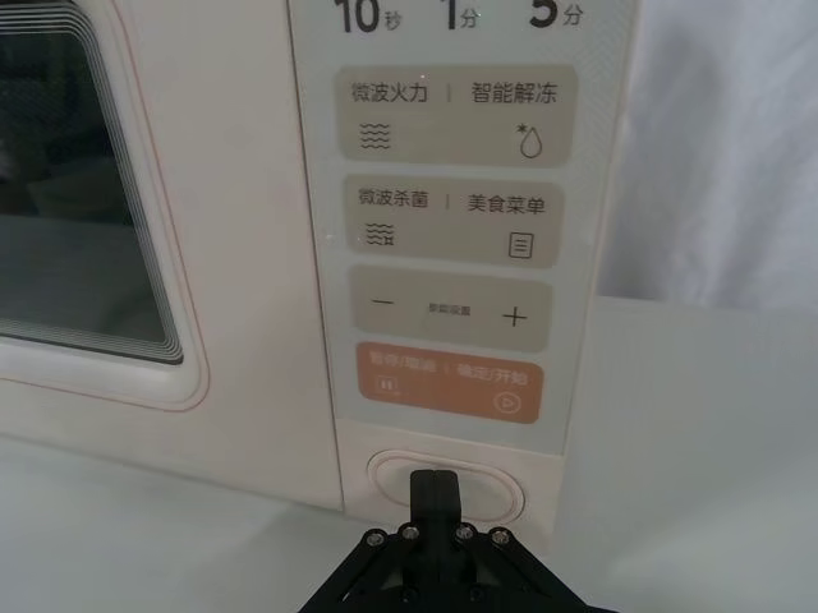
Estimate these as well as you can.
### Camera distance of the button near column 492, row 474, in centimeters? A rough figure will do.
Its depth is about 17 cm.

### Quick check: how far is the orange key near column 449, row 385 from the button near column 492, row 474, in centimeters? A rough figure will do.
roughly 4 cm

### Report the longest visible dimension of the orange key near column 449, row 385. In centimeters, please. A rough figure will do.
It's 6 cm long.

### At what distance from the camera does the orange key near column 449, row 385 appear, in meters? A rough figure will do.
The orange key near column 449, row 385 sits about 0.16 m away.

